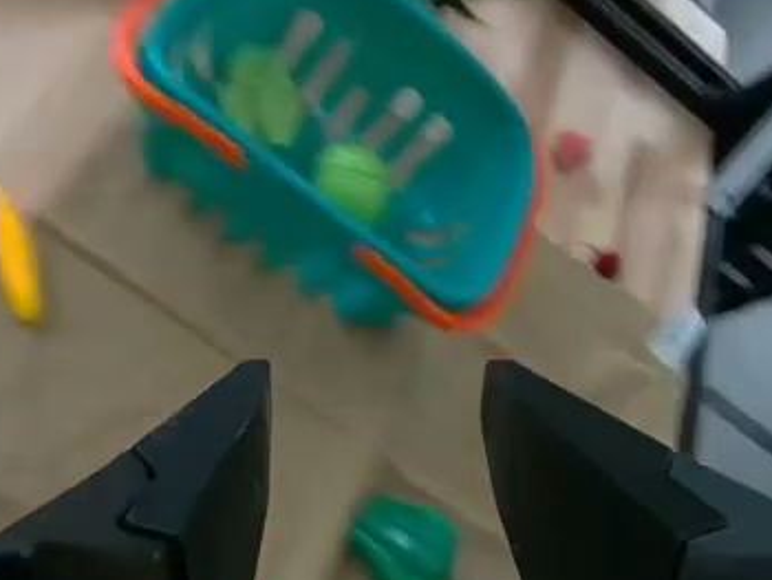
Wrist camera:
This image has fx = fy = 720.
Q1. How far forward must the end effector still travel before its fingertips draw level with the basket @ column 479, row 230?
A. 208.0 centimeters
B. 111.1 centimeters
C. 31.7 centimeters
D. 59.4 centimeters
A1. C

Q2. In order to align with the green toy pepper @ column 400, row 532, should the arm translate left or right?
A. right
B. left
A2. A

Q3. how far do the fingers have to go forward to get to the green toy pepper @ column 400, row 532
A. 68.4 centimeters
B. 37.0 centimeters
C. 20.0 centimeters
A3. C

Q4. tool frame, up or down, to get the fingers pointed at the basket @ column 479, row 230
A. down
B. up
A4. A

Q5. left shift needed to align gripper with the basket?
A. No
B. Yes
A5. A

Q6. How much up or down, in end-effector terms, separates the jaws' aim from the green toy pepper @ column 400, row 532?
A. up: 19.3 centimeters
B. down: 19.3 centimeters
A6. B

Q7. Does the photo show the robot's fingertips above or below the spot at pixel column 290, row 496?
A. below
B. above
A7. B

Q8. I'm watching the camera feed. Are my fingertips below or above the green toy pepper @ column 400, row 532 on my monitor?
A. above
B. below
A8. A

